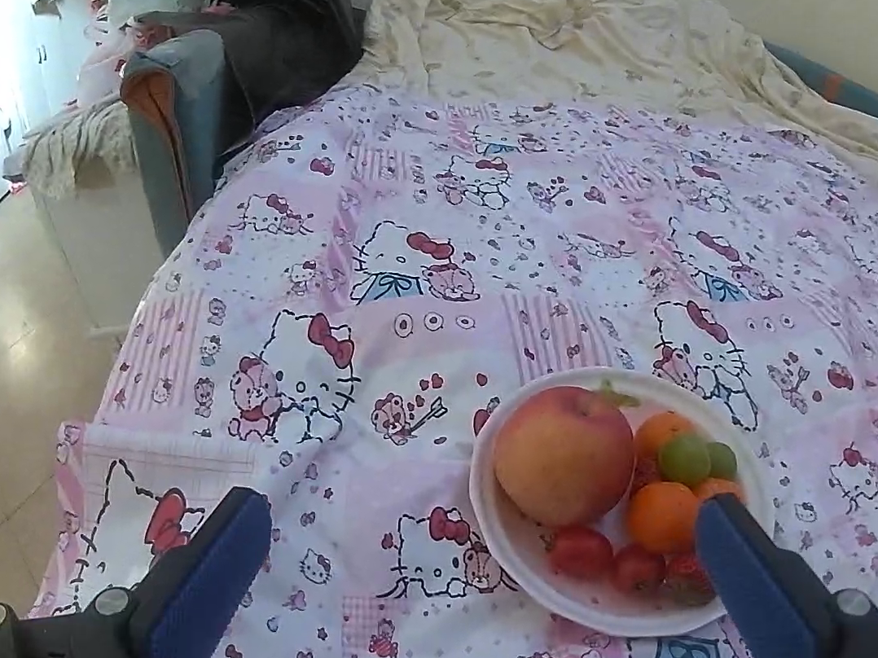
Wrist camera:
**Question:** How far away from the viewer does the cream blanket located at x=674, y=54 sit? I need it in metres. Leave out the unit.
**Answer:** 1.210

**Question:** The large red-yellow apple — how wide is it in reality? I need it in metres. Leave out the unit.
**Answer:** 0.079

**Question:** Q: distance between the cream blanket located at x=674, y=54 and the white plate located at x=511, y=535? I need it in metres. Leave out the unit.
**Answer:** 1.464

